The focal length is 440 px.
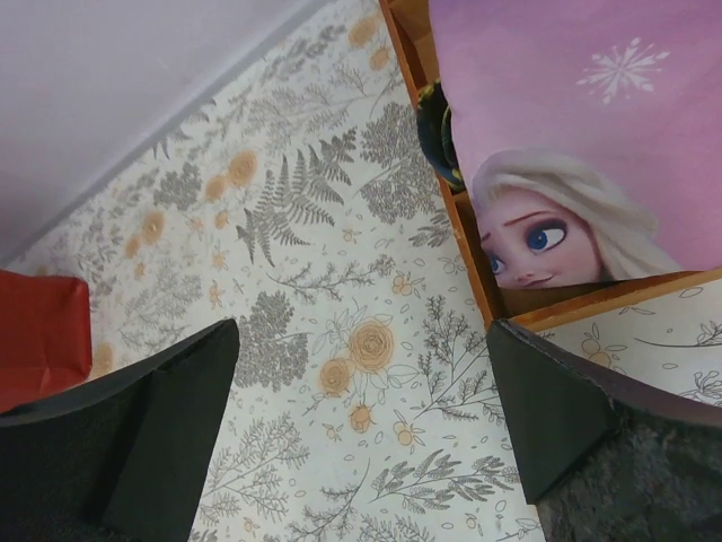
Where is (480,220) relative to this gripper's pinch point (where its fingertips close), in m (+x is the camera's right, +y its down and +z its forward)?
(0.062, -0.048, 0.087)

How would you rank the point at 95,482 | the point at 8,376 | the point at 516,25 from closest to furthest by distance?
1. the point at 95,482
2. the point at 516,25
3. the point at 8,376

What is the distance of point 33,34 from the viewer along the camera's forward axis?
0.422 meters

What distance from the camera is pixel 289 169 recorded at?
41.9 cm

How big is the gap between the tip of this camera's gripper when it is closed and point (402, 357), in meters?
0.185

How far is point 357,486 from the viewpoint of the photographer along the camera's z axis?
1.075ft

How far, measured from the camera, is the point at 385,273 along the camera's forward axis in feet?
1.137

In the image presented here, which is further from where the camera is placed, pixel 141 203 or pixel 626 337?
pixel 141 203

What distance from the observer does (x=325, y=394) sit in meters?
0.355

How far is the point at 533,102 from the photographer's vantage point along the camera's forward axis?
0.221 meters

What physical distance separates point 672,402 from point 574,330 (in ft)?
0.679

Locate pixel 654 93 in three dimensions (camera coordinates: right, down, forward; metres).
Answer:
(0.127, -0.080, 0.192)

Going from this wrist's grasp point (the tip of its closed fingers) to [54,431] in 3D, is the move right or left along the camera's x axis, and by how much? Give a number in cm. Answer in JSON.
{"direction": "left", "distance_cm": 4.4}

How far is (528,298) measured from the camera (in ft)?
0.914

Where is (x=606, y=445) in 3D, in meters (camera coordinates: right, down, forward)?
(0.043, 0.030, 0.078)

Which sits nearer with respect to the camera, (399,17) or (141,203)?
(399,17)

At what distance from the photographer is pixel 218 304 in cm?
43.6

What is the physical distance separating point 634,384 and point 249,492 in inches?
14.31

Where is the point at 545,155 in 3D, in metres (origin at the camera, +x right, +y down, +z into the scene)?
(0.088, -0.059, 0.214)

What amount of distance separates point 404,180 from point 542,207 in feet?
0.504

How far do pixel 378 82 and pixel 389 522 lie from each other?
35.0cm

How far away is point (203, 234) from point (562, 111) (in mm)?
369

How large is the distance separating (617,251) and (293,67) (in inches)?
14.32

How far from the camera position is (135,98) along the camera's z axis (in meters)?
0.523

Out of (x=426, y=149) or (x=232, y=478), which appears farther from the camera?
(x=232, y=478)

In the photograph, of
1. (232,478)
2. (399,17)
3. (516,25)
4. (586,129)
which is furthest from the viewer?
(232,478)

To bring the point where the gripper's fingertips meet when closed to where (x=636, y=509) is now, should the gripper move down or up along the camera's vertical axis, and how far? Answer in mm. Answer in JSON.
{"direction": "down", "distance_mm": 19}
